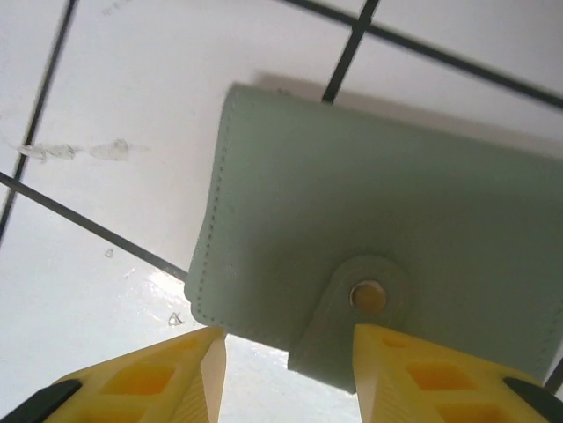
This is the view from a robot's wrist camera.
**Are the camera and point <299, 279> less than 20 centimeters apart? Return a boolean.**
True

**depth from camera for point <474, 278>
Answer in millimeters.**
91 millimeters.

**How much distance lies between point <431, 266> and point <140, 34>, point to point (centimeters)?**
12.1 centimeters.

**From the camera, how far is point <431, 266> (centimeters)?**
9.1 centimeters.

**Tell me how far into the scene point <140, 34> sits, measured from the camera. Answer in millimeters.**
121 millimeters.

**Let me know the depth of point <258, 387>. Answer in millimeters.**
124 millimeters.

